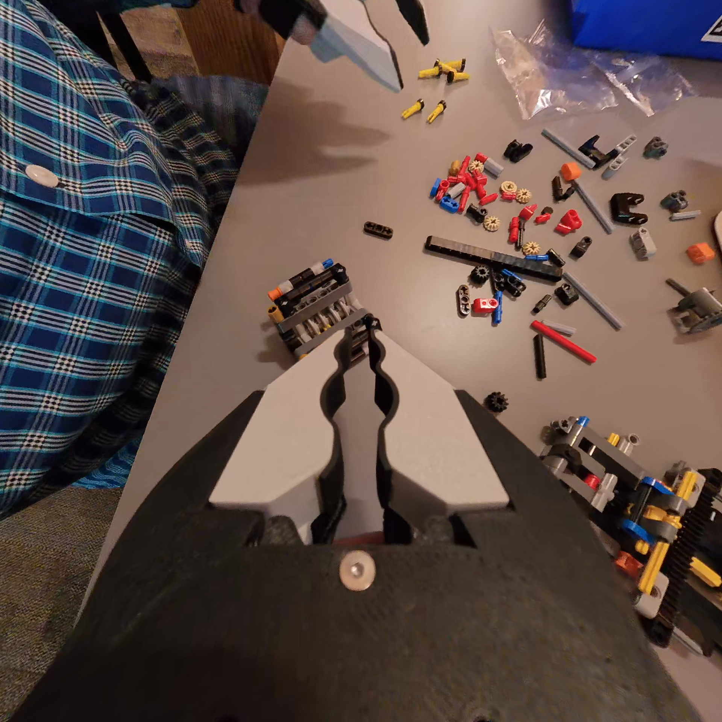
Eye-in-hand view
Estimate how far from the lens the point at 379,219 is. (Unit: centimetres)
about 24.3 centimetres
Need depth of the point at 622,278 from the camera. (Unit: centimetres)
about 23.2 centimetres
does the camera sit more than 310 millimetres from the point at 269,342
no
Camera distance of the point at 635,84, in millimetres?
about 280 millimetres
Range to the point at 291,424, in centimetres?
about 8.2 centimetres
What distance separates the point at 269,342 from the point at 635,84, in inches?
about 16.0 inches
